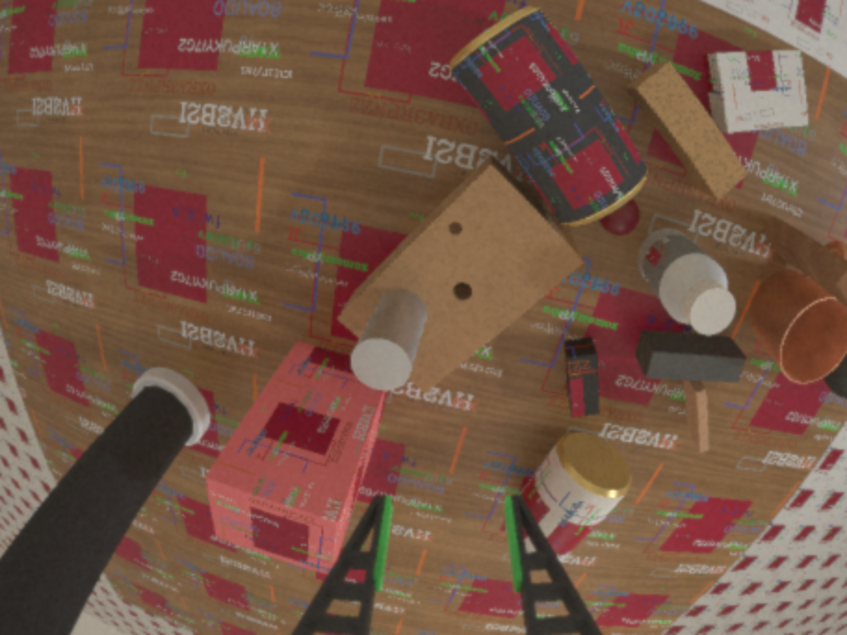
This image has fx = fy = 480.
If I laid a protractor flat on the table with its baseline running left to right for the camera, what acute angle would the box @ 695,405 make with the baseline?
68 degrees
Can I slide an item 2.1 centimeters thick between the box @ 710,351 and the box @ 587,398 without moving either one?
yes
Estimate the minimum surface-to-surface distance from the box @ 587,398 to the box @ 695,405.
7.7 centimeters
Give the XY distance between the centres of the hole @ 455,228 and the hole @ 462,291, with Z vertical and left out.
4.2 centimeters
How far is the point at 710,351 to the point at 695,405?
4.7 centimeters
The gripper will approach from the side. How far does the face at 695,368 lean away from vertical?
90 degrees
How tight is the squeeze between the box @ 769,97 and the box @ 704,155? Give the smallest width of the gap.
0.5 centimeters
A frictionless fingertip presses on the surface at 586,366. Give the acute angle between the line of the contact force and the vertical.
1 degree
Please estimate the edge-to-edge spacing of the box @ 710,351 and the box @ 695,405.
0.5 centimeters
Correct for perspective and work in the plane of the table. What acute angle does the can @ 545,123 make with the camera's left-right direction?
52 degrees
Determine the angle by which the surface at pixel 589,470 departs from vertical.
1 degree
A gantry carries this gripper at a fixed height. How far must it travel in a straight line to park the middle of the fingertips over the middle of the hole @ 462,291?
3.0 centimeters
